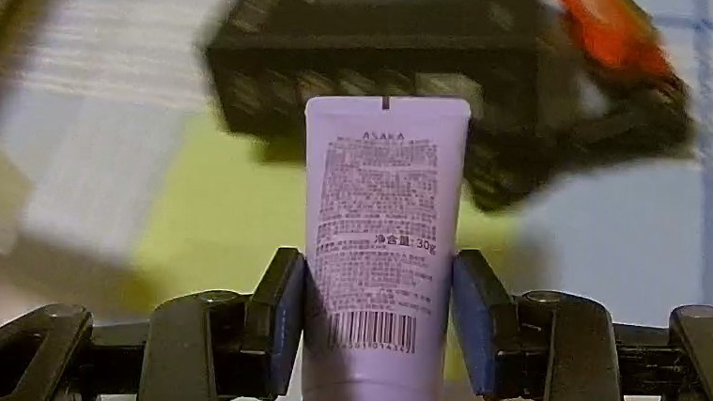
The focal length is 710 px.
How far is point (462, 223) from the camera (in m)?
0.26
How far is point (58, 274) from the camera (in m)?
0.27
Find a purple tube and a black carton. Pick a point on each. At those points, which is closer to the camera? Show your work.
Purple tube: at (381, 158), depth ≈ 14.5 cm
Black carton: at (465, 26), depth ≈ 24.4 cm
Compare the depths: 14.5 < 24.4
Closer: purple tube
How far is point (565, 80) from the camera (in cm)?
24.6
